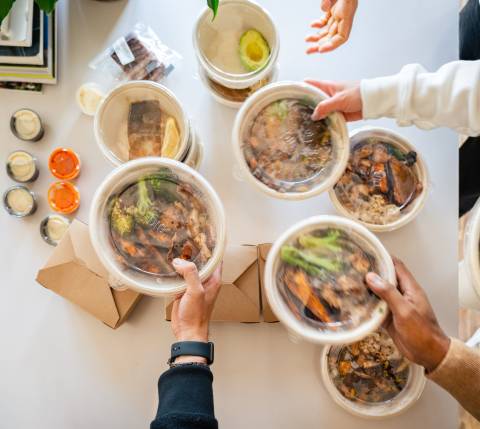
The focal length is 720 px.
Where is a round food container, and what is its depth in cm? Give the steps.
Position in the image: (156, 225)
Endpoints: (89, 224), (224, 225)
Apparent size = √((224 - 89)² + (225 - 224)²) = 135 px
Actual size ≈ 18.5 cm
Distance from the camera = focal length × actual size / apparent size = 720 × 18.5 / 135 = 98.7 cm
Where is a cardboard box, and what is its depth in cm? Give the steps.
Position in the image: (241, 287)
Endpoints: (227, 321), (261, 244)
Apparent size = √((261 - 227)² + (321 - 244)²) = 84 px
Actual size ≈ 12.8 cm
Distance from the camera = focal length × actual size / apparent size = 720 × 12.8 / 84 = 109.7 cm
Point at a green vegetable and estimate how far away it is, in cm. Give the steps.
Position in the image: (308, 261)
Endpoints: (280, 252), (339, 270)
Apparent size = √((339 - 280)² + (270 - 252)²) = 62 px
Actual size ≈ 8.6 cm
Distance from the camera = focal length × actual size / apparent size = 720 × 8.6 / 62 = 99.9 cm
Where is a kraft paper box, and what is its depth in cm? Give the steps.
Position in the image: (85, 278)
Endpoints: (57, 246), (123, 321)
Apparent size = √((123 - 57)² + (321 - 246)²) = 100 px
Actual size ≈ 15.4 cm
Distance from the camera = focal length × actual size / apparent size = 720 × 15.4 / 100 = 110.9 cm
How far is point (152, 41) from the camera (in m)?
1.150
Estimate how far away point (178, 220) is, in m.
0.997
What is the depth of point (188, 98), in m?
1.162
